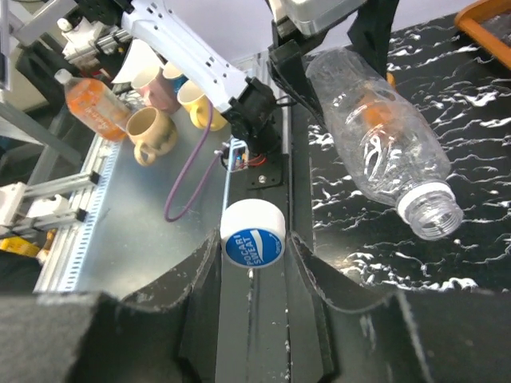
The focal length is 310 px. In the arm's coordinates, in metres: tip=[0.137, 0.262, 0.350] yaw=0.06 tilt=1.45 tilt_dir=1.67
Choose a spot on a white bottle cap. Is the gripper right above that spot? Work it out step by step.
White bottle cap: pixel (252, 223)
Where the gripper would land: (254, 235)
Offset right in the image ≈ 0.007 m
Offset up in the image ≈ -0.004 m
Image right, in the arm's axes = (cos(yaw), sin(yaw)) = (cos(0.06), sin(0.06)) = (0.998, 0.060)
Image up, in the arm's axes = (-sin(yaw), cos(yaw)) = (-0.060, 0.998)
Move = offset right × image right + offset up × image up = 0.007 × (0.998, 0.060) + (-0.004) × (-0.060, 0.998) = (0.007, -0.004) m
Goal = tip + move = (0.137, 0.262) + (0.007, -0.004) = (0.144, 0.258) m
Distance to move = √(0.007² + (-0.004)²) = 0.008 m
Lined up (within 0.02 m)? 0.008 < 0.02, so yes
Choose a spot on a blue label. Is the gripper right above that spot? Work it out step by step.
Blue label: pixel (252, 247)
Where the gripper would land: (254, 235)
Offset right in the image ≈ 0.003 m
Offset up in the image ≈ -0.011 m
Image right, in the arm's axes = (cos(yaw), sin(yaw)) = (cos(0.06), sin(0.06)) = (0.998, 0.060)
Image up, in the arm's axes = (-sin(yaw), cos(yaw)) = (-0.060, 0.998)
Move = offset right × image right + offset up × image up = 0.003 × (0.998, 0.060) + (-0.011) × (-0.060, 0.998) = (0.004, -0.011) m
Goal = tip + move = (0.137, 0.262) + (0.004, -0.011) = (0.141, 0.251) m
Distance to move = √(0.004² + (-0.011)²) = 0.012 m
Lined up (within 0.02 m)? 0.012 < 0.02, so yes
